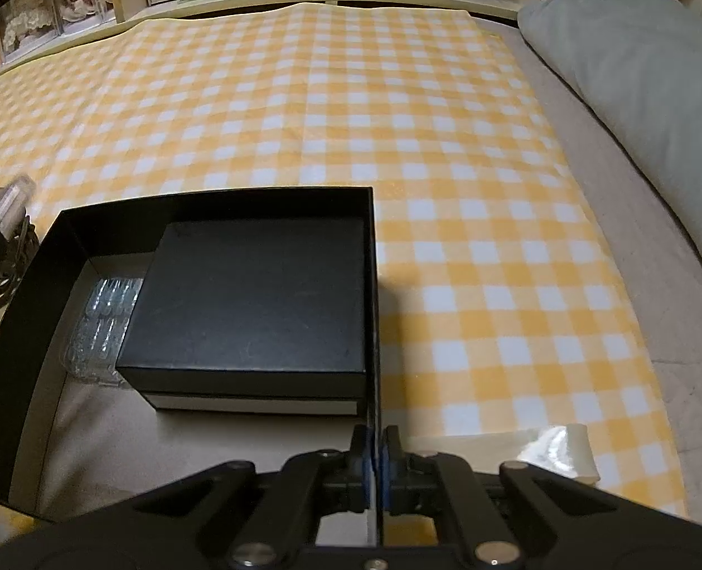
### How far is the checked cloth at (426, 141) to the smaller lidded box at (253, 302)?
9.1 inches

### Which lies at a shorter distance from the camera: the point at (625, 70) or the blister pack at (103, 325)?
the blister pack at (103, 325)

### distance from camera to the checked cloth at (426, 141)?
13.3 inches

### Would you say the point at (194, 5) or the smaller lidded box at (253, 302) is farther from the camera?
the point at (194, 5)

